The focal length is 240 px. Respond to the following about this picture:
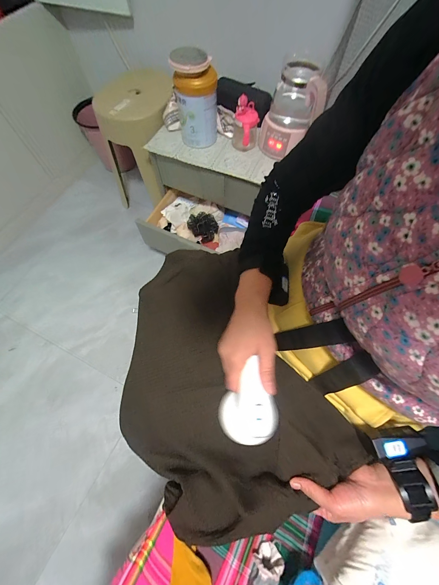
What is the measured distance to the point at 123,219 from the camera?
1.393m

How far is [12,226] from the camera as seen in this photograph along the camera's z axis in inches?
49.23

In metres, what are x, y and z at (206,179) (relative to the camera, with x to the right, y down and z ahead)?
(-0.047, -0.410, 0.875)

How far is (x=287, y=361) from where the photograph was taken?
0.404 m

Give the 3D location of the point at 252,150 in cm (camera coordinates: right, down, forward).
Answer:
(11.2, -48.3, 81.9)

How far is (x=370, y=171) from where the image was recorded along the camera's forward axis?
0.714 ft

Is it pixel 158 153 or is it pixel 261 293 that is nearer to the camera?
pixel 261 293

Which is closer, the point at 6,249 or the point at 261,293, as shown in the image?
the point at 261,293

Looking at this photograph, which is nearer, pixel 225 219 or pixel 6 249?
pixel 225 219

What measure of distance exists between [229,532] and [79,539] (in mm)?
792

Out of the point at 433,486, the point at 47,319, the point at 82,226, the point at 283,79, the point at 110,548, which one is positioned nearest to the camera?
the point at 433,486

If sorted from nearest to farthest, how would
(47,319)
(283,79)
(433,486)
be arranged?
(433,486)
(283,79)
(47,319)

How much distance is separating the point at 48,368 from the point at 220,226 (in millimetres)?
952

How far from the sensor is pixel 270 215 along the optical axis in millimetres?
364

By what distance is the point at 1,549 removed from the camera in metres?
0.791

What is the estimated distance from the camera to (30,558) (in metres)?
0.781

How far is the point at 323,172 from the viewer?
0.342 meters

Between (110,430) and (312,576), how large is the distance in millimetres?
807

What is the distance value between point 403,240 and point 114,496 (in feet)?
3.545

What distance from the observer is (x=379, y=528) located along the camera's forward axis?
0.309 m

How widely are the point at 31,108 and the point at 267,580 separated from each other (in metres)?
1.678

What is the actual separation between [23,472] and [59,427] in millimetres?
170

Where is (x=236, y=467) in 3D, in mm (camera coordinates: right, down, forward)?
(24, 255, 351)
